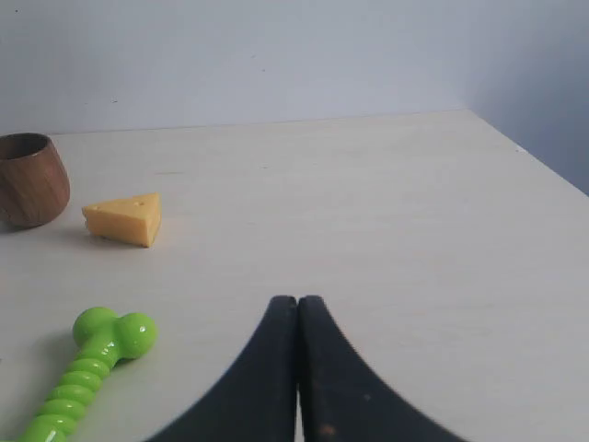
Sliding the camera sideways to centre the green bone toy, which way should it move, left or right?

left

Would you disagree or agree with calling it a mistake to say the cheese wedge is left of the gripper from the camera's view?

disagree

